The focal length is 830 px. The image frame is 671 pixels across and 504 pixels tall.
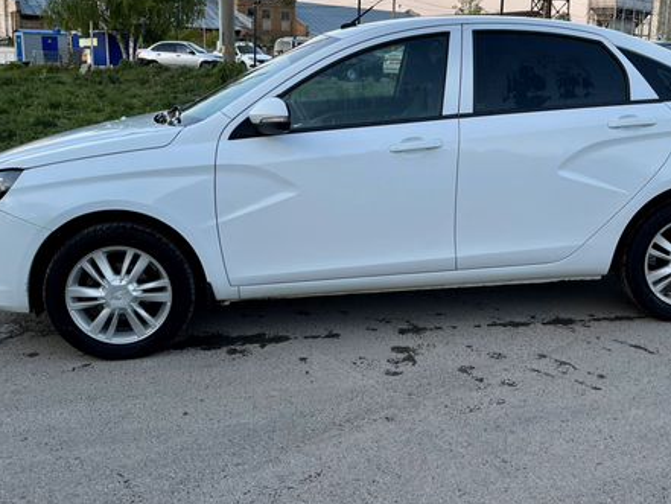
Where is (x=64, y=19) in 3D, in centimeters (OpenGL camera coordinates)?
(-1014, 876, -3189)

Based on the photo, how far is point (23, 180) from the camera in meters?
4.32

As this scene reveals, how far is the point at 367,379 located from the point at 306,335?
73 centimetres

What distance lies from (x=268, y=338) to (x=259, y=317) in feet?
1.24

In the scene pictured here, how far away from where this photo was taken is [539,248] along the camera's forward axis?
15.2 feet

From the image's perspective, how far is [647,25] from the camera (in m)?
76.0

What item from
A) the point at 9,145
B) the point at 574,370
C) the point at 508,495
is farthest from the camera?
the point at 9,145

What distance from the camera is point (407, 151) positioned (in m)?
4.37

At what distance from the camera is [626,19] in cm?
6260

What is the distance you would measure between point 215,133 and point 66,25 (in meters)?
30.4

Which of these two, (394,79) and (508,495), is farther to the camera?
(394,79)

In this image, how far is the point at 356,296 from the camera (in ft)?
18.1

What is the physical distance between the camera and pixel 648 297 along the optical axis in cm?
478

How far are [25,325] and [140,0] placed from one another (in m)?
28.2

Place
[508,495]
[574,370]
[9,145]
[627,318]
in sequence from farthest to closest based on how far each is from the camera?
[9,145], [627,318], [574,370], [508,495]

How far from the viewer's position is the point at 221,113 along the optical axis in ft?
14.5

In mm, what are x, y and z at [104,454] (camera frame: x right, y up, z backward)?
(-939, -825, -3520)

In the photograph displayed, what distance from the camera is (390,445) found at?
3.50 meters

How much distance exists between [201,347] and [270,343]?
0.37m

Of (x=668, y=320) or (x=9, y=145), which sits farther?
(x=9, y=145)

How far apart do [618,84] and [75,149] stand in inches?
118

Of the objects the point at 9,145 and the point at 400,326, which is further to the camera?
the point at 9,145

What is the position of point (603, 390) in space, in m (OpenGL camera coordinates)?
(1.30, -0.67, -3.97)
